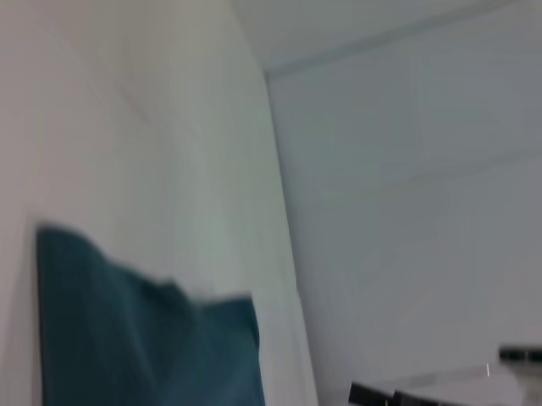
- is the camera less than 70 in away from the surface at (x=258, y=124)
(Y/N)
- Y
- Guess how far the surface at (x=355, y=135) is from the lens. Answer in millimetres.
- 1113 mm
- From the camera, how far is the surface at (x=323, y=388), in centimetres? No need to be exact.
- 93 cm
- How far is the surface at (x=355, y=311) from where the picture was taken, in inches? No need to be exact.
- 38 in
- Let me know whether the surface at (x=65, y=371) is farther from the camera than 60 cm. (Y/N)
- N
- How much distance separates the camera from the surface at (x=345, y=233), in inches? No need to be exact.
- 41 in
